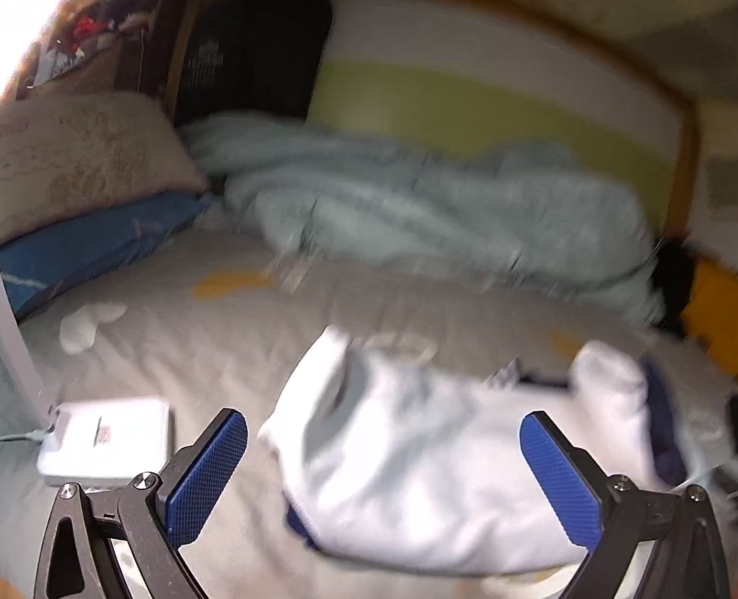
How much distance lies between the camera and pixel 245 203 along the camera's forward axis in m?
0.68

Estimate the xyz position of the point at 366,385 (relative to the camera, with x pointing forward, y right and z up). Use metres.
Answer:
(0.235, -0.002, -0.064)

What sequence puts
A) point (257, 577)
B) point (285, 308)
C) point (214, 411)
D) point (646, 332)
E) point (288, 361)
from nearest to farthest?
point (257, 577) < point (214, 411) < point (288, 361) < point (285, 308) < point (646, 332)

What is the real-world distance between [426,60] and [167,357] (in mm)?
1038

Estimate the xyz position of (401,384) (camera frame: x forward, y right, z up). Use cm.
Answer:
(24.4, 2.5, -6.6)

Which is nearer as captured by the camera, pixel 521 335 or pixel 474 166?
pixel 521 335

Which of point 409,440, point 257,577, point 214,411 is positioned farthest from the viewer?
point 214,411

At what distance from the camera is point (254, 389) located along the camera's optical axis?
290mm

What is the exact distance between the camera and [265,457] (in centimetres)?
21.9

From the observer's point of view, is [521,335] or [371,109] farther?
[371,109]

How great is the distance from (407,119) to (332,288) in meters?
0.68

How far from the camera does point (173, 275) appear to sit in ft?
1.63

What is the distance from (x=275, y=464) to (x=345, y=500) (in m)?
0.09

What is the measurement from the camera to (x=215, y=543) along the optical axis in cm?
14.4

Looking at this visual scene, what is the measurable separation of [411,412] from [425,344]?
20.8cm

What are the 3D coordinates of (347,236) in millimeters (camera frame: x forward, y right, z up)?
(627, -43, 124)

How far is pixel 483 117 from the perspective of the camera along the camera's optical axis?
85.9 cm

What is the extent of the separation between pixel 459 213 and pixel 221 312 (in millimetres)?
518

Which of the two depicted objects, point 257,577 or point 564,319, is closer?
point 257,577

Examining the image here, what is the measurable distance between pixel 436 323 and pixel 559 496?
1.386ft

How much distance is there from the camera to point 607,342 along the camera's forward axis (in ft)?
1.61

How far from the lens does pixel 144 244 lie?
22.09 inches

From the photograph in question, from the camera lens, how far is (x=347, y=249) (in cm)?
63.9
